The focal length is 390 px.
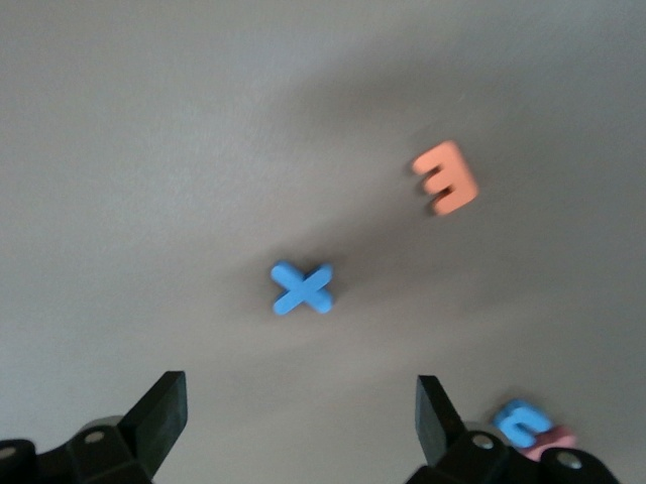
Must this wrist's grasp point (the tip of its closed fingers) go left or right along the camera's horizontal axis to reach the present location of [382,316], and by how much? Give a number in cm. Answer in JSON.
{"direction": "right", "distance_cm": 4.2}

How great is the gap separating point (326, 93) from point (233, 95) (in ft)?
0.149

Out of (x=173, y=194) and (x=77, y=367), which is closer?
(x=173, y=194)

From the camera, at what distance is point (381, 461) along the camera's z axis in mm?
251

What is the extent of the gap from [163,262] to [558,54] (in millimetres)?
224

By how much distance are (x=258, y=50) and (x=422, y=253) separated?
12.9cm

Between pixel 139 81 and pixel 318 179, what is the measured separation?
0.329 ft

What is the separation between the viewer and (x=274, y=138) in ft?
0.641

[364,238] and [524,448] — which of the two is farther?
[524,448]

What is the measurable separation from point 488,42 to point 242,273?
0.167 metres

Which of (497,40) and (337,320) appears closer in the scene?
(497,40)

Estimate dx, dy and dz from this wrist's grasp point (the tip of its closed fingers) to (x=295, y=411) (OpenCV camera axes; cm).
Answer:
(-0.9, 4.1, 8.0)

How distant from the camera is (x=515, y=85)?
18.0cm

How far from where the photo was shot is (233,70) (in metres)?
0.187

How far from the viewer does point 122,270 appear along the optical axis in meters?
0.223

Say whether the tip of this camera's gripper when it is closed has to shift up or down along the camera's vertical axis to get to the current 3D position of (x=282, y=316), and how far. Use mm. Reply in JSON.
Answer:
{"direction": "up", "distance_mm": 22}

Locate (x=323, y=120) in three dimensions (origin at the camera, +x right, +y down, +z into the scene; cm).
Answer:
(-0.1, -6.2, 19.1)

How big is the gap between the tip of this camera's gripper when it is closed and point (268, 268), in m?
0.075

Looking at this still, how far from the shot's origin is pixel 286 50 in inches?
7.20

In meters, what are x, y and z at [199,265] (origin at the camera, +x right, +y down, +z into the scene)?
(-0.071, 0.011, 0.219)

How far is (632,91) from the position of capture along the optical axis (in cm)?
17.8

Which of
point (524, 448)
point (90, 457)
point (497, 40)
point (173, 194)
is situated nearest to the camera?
point (90, 457)

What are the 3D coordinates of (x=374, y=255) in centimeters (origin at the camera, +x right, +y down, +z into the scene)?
(2.6, 0.5, 21.0)

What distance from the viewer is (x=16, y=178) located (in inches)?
8.31

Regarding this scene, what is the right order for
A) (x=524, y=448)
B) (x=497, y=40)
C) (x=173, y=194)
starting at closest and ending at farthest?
(x=497, y=40) → (x=173, y=194) → (x=524, y=448)

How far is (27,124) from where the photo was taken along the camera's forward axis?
20.2 centimetres

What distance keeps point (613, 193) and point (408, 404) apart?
160 millimetres
